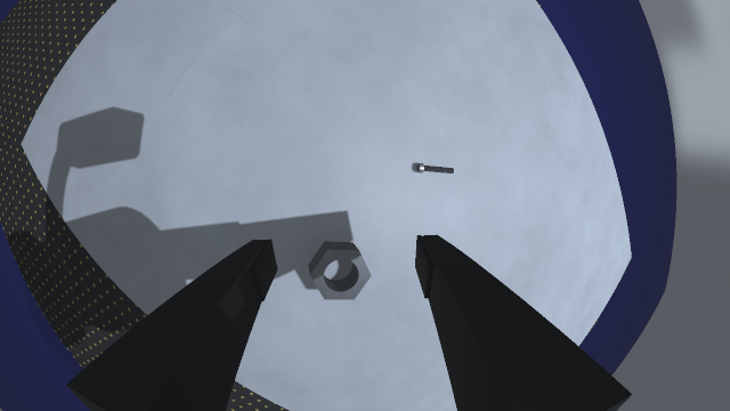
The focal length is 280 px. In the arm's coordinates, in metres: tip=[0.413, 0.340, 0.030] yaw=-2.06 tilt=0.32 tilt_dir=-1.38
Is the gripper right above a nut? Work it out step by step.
Nut: pixel (343, 284)
Where the gripper would land: (331, 232)
Gap right in the image ≈ 0.004 m
Gap up in the image ≈ -0.033 m
Image right, in the arm's axes = (cos(yaw), sin(yaw)) = (cos(-2.06), sin(-2.06)) = (-0.470, -0.883)
Image up, in the arm's axes = (-sin(yaw), cos(yaw)) = (0.883, -0.470)
Move = gap right × image right + gap up × image up = 0.004 × (-0.470, -0.883) + (-0.033) × (0.883, -0.470) = (-0.031, 0.012) m
Goal = tip + move = (0.413, 0.340) + (-0.031, 0.012) = (0.382, 0.352) m
Length of the move = √((-0.031)² + 0.012²) = 0.033 m
Lined up (within 0.02 m)? 0.033 ≥ 0.02, so no
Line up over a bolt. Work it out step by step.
Bolt: pixel (434, 169)
Where the gripper would land: (331, 232)
Gap right in the image ≈ 0.068 m
Gap up in the image ≈ 0.036 m
Image right, in the arm's axes = (cos(yaw), sin(yaw)) = (cos(-2.06), sin(-2.06)) = (-0.470, -0.883)
Image up, in the arm's axes = (-sin(yaw), cos(yaw)) = (0.883, -0.470)
Move = gap right × image right + gap up × image up = 0.068 × (-0.470, -0.883) + 0.036 × (0.883, -0.470) = (0.000, -0.077) m
Goal = tip + move = (0.413, 0.340) + (0.000, -0.077) = (0.413, 0.263) m
Length of the move = √(0.000² + (-0.077)²) = 0.077 m
Lined up before the move (within 0.02 m)? 0.077 ≥ 0.02, so no
